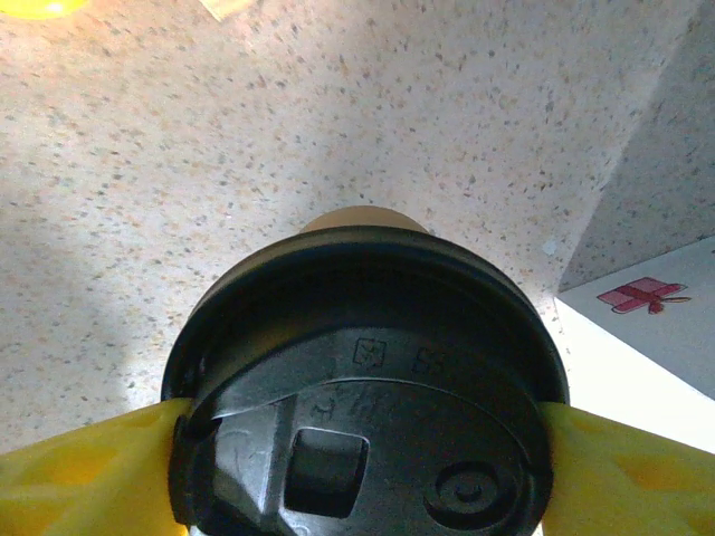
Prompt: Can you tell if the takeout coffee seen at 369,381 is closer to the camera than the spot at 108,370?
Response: Yes.

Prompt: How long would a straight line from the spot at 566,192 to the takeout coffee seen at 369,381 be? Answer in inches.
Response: 7.7

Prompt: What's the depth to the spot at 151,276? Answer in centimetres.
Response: 22.9

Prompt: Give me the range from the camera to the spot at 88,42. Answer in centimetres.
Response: 20.4

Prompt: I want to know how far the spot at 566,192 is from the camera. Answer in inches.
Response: 8.8

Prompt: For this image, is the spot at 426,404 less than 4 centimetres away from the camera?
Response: No.

